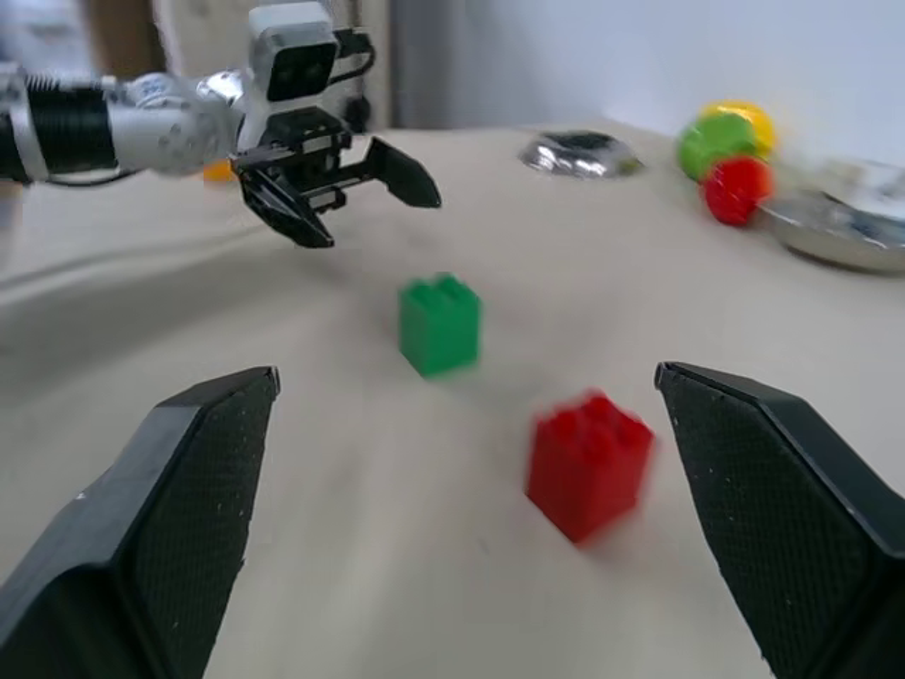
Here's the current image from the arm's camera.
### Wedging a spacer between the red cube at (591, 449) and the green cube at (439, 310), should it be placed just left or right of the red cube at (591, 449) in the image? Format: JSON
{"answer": "left"}

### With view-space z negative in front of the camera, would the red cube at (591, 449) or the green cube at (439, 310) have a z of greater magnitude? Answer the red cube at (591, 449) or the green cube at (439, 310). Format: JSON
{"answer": "the green cube"}

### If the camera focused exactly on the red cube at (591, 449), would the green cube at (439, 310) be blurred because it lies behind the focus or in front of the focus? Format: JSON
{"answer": "behind the focus"}

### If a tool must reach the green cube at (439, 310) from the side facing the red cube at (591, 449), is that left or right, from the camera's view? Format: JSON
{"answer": "right"}

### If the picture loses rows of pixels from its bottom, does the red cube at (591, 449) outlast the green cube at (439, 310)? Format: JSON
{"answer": "no"}

